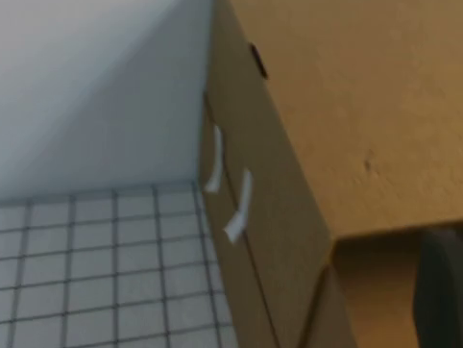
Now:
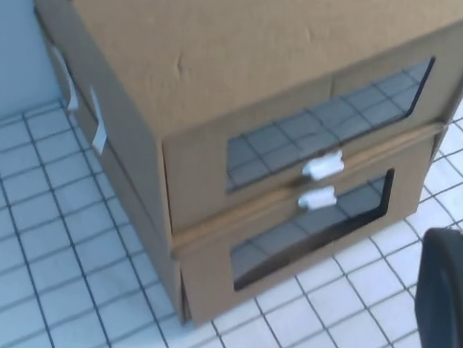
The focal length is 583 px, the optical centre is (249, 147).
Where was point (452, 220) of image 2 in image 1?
out of view
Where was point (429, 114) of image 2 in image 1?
out of view
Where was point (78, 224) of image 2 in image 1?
[178, 312]
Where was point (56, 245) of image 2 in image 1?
[150, 329]
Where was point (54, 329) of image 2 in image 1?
out of view
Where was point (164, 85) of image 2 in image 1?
[348, 178]
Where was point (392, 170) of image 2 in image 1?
out of view
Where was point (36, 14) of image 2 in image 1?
[199, 93]
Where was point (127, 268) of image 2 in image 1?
out of view
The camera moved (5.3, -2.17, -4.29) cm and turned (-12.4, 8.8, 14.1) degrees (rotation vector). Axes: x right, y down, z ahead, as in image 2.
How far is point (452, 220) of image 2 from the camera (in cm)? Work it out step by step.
In image 1: out of view, so can't triangulate
Depth: about 64.6 cm
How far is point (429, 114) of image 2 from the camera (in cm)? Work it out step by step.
In image 1: out of view, so can't triangulate
Depth: about 51.5 cm
